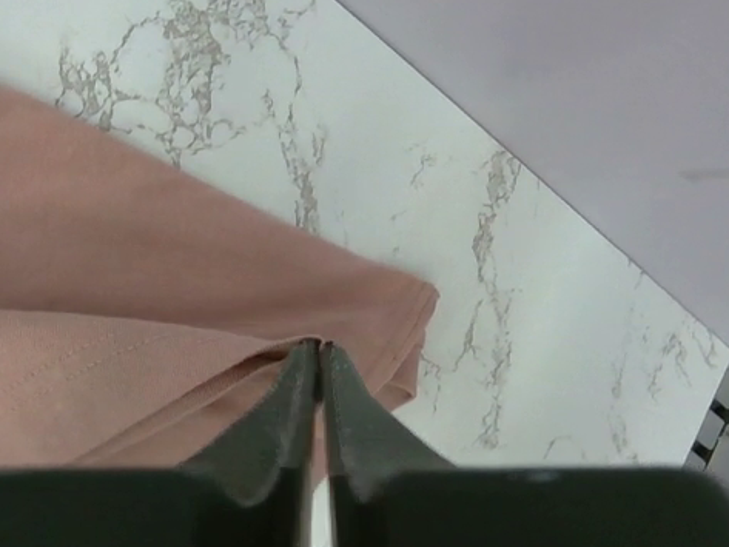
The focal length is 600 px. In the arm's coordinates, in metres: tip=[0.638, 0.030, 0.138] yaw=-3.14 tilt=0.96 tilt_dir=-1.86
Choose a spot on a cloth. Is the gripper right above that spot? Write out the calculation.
Cloth: at (57, 301)
Where the gripper would land: (234, 339)
Error right in the picture ≈ -0.063 m
Error up in the picture ≈ 0.015 m
Picture right, in the arm's axes = (cos(yaw), sin(yaw)) = (cos(-3.14), sin(-3.14)) = (-1.000, -0.002)
Picture up, in the arm's axes = (-sin(yaw), cos(yaw)) = (0.002, -1.000)
Move = error right × picture right + error up × picture up = -0.063 × (-1.000, -0.002) + 0.015 × (0.002, -1.000) = (0.063, -0.015) m
Goal = tip + move = (0.638, 0.030) + (0.063, -0.015) = (0.701, 0.015) m
Length of the move = √(0.063² + (-0.015)²) = 0.065 m
Lined up (within 0.02 m)? 0.065 ≥ 0.02, so no
